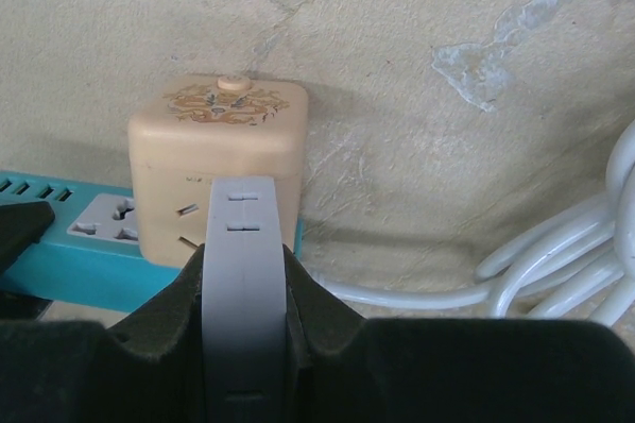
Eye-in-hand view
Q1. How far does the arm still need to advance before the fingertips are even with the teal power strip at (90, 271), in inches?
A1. 0.6 inches

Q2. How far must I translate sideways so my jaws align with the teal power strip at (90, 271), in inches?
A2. 2.5 inches left

